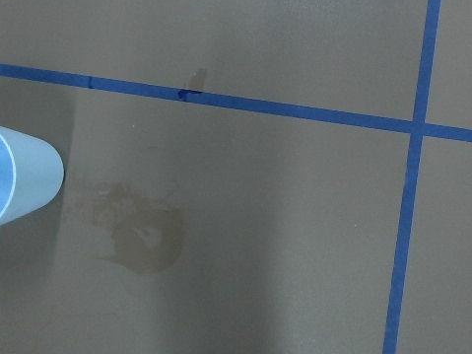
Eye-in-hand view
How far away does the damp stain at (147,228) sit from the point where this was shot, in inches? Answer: 14.2
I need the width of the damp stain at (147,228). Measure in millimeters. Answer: 79
